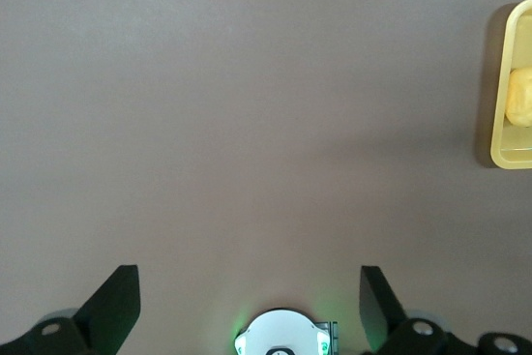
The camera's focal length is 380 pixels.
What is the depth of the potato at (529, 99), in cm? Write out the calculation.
Physical size ≈ 8.9 cm
Endpoints: (529, 67), (529, 126)
Apparent size = 126 - 67 = 59 px
Distance from the camera = focal length · physical size / apparent size = 380 · 8.9 / 59 = 57.3 cm
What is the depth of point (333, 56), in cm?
58.7
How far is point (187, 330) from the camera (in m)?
0.739
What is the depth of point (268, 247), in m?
0.682
